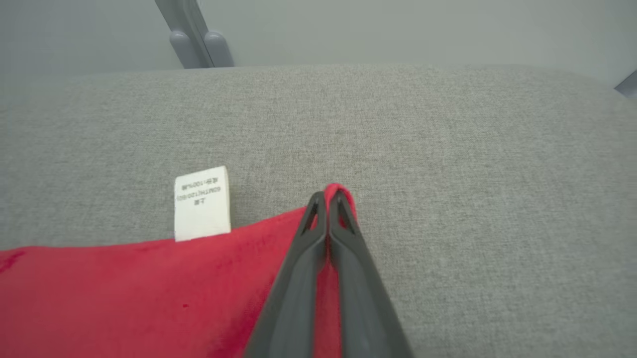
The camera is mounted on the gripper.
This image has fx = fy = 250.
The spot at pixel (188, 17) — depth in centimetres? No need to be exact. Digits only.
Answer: 43
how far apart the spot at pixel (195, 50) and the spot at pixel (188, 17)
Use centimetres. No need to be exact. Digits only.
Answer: 7
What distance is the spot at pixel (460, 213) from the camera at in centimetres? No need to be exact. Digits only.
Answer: 14
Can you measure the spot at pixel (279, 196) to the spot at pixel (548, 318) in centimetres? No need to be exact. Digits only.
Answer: 15
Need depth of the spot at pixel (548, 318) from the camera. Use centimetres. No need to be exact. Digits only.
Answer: 12
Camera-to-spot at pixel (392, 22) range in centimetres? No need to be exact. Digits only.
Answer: 43
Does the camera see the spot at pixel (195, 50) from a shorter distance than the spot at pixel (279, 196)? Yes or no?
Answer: no
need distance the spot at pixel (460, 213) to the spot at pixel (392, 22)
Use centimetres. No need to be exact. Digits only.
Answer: 42
